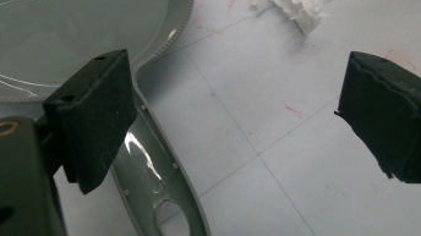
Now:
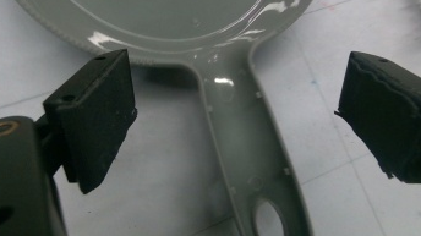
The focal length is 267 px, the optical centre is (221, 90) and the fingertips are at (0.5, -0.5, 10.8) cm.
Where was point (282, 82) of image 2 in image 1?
[185, 99]
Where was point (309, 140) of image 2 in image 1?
[216, 144]
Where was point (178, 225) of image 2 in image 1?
out of view
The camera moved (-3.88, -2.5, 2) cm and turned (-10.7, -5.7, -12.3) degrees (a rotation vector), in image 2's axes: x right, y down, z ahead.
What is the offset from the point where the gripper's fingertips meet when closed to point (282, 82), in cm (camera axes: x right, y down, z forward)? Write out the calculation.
In image 1: (185, 99)
Lens distortion: small
Without the rotation = (185, 99) rotated by (10.7, 5.7, 12.3) degrees = (216, 44)
Shift in x = 216 - 282 = -66 px
Pixels from centre = 216 - 221 = -5 px
Depth = (focal length × move right - pixels from centre × move ahead) / shift = (267 × (-3.88) - (-5) × 2) / (-66) = (-1035.96 - (-10)) / (-66) = -1025.96 / (-66) = 15.5 cm
Right of the camera = (x - centre x) × depth / focal length = (282 - 221) × 15.5 / 267 = 3.5 cm
Down from the camera = (y - centre y) × depth / focal length = (82 - 90) × 15.5 / 267 = -0.5 cm
From the fingertips = (right, down, depth) - fingertips = (3.5, -0.5, 15.5) - (0.5, -0.5, 10.8) = (3.0, 0.0, 4.7) cm
If I closed now, would that point be between the fingertips? no
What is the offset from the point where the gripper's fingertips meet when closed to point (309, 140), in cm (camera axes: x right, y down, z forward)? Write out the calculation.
In image 1: (216, 144)
Lens distortion: small
Without the rotation = (216, 144) rotated by (10.7, 5.7, 12.3) degrees = (236, 94)
Shift in x = 236 - 309 = -73 px
Pixels from centre = 236 - 221 = 15 px
Depth = (focal length × move right - pixels from centre × move ahead) / shift = (267 × (-3.88) - 15 × 2) / (-73) = (-1035.96 - 30) / (-73) = -1065.96 / (-73) = 14.6 cm
Right of the camera = (x - centre x) × depth / focal length = (309 - 221) × 14.6 / 267 = 4.8 cm
Down from the camera = (y - centre y) × depth / focal length = (140 - 90) × 14.6 / 267 = 2.7 cm
From the fingertips = (right, down, depth) - fingertips = (4.8, 2.7, 14.6) - (0.5, -0.5, 10.8) = (4.3, 3.2, 3.8) cm
If I closed now, would that point be between the fingertips? no
